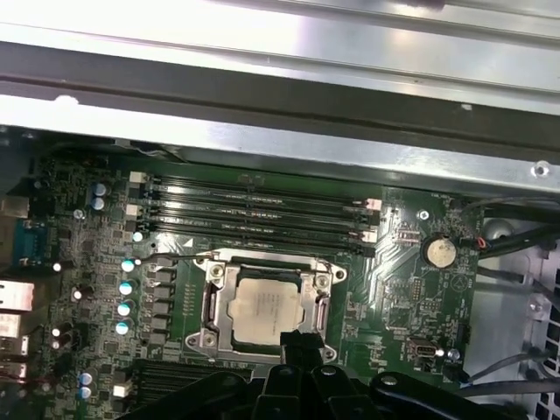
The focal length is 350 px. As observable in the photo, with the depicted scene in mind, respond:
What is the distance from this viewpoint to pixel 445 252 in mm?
236

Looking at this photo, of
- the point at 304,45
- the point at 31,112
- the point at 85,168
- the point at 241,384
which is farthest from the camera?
the point at 304,45

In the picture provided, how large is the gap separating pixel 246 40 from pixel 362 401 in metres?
0.24

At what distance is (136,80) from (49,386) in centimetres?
23.5

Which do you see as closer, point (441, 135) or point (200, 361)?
point (441, 135)

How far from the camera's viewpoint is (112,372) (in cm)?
23.6

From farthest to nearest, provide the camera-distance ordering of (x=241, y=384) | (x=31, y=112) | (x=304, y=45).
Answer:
1. (x=304, y=45)
2. (x=241, y=384)
3. (x=31, y=112)

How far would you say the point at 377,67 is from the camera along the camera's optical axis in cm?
25.9

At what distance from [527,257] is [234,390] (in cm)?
25.9

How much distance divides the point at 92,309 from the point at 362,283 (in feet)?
0.61

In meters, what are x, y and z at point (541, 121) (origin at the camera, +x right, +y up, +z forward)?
(0.065, 0.023, 0.086)

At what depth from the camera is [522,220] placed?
0.26 metres

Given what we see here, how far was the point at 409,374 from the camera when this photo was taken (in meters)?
0.24

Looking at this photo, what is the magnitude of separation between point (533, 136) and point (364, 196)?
5.92 inches

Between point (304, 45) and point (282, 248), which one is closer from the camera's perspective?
point (282, 248)

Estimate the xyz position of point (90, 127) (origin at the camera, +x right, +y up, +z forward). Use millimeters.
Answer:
(-45, 21, 81)

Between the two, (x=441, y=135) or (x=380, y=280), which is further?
(x=380, y=280)

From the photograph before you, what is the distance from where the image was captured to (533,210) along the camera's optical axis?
0.845ft

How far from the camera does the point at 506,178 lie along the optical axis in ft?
0.28

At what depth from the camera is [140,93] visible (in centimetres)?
8.1

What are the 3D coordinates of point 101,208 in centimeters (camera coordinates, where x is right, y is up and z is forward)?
(-11.9, 0.4, 22.9)

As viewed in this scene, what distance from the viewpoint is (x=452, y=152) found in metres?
0.09
